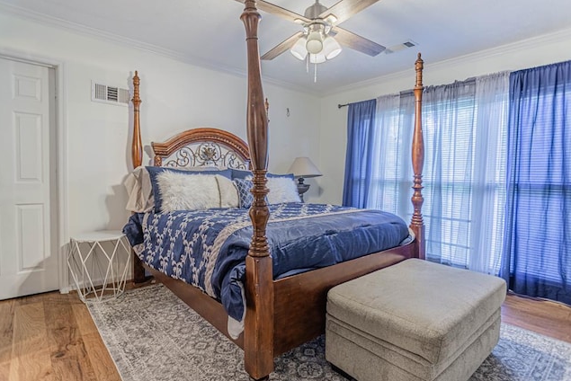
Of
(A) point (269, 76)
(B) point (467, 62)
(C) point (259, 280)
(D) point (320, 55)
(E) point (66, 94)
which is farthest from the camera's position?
(A) point (269, 76)

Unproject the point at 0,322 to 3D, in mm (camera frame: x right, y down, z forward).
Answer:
(-2096, 969, 2265)

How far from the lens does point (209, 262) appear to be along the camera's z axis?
5.91ft

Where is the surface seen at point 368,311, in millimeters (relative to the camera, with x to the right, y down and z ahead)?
(416, 609, 1554)

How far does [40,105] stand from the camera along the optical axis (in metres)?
2.77

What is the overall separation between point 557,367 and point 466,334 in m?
0.85

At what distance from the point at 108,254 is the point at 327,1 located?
10.0 ft

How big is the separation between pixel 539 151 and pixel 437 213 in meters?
1.12

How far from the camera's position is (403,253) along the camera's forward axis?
8.27 feet

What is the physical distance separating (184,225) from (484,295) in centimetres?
192

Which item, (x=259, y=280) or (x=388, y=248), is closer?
(x=259, y=280)

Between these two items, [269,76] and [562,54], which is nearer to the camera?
[562,54]

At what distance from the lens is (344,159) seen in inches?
187

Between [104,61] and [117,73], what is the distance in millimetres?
141

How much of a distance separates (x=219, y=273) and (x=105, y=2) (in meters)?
2.29

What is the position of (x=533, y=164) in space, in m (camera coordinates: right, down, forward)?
(2.33, -0.24, 2.90)

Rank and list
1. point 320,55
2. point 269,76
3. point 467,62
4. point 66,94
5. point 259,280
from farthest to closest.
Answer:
point 269,76 → point 467,62 → point 66,94 → point 320,55 → point 259,280

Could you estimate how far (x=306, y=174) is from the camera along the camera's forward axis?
4.32 metres

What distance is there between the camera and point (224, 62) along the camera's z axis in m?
3.68

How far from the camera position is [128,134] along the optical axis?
318 cm

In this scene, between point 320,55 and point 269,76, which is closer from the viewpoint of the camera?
point 320,55

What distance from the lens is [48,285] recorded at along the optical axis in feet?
9.34

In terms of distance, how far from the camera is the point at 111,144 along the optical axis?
3.08 meters
